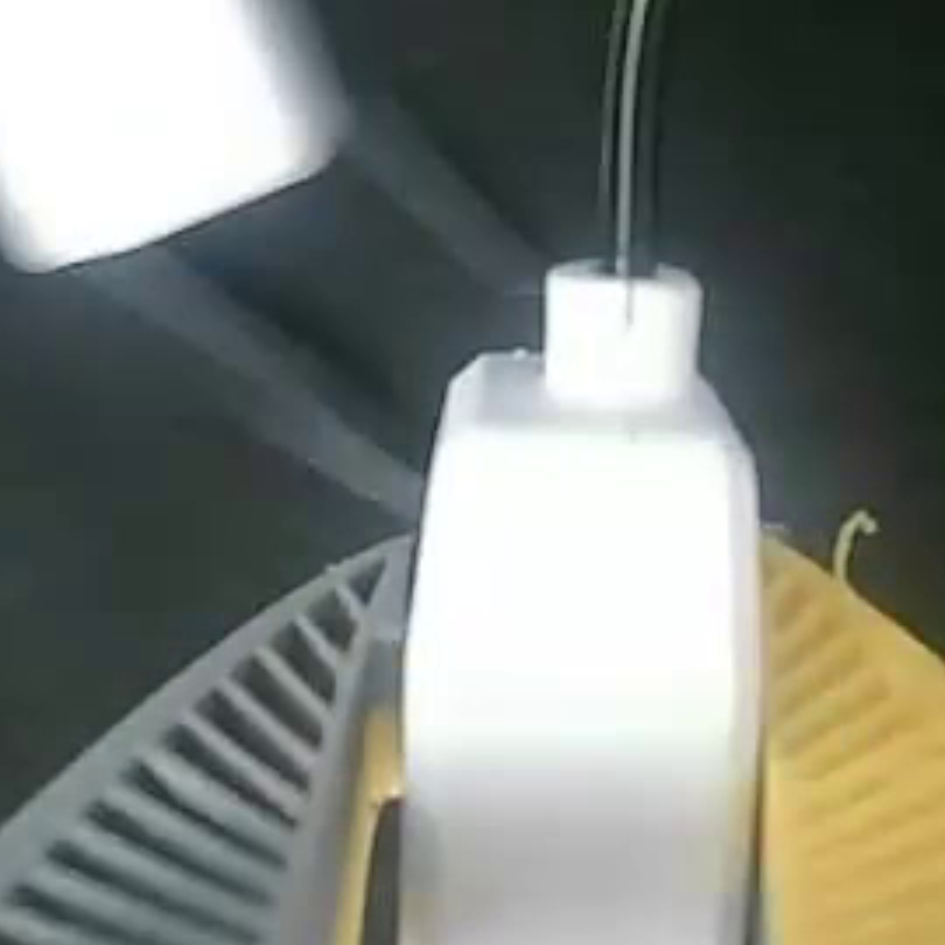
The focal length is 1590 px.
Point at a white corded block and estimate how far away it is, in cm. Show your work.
Location: (582, 624)
Edges: (406, 730), (756, 738)
Span in pixels = √((756 − 406)² + (738 − 730)²) = 350 px
Physical span ≈ 2.4 cm
Distance from the camera = focal length × physical span / span in pixels = 1590 × 2.4 / 350 = 10.9 cm
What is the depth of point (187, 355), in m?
0.211
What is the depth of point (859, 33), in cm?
19.6
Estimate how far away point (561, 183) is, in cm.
20.3
